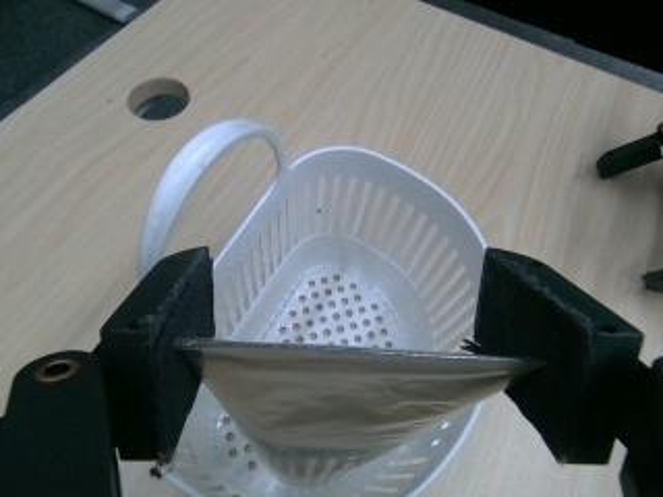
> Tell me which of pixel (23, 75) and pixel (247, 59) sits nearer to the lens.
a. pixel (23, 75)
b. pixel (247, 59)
b.
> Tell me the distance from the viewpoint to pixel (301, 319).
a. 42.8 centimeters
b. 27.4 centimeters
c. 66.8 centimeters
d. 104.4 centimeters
b.
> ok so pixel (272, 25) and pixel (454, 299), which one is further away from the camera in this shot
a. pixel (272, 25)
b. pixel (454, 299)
a.
